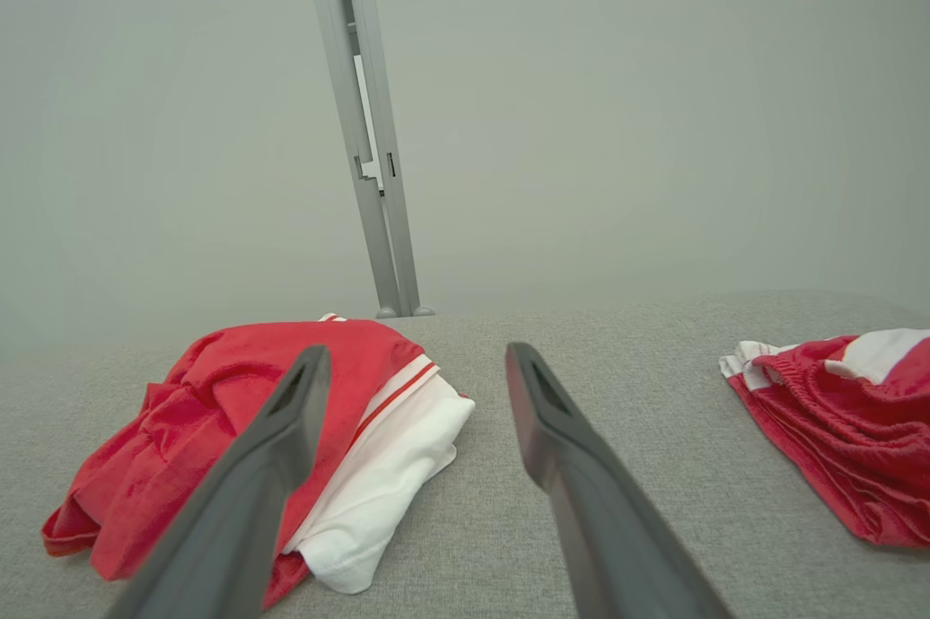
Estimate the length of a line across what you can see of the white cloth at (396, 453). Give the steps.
Physical size ~ 13.9 cm
Edges: (315, 575), (445, 380)
Apparent size = sqrt((445 - 315)**2 + (575 - 380)**2) = 234 px
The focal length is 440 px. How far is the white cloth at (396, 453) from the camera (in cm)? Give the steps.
Distance = focal length * physical size / apparent size = 440 * 13.9 / 234 = 26.1 cm
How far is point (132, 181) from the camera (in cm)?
76.0
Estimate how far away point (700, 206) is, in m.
0.64
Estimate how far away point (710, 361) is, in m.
0.32
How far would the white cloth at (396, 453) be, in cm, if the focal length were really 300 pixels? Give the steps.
Distance = focal length * physical size / apparent size = 300 * 13.9 / 234 = 17.8 cm
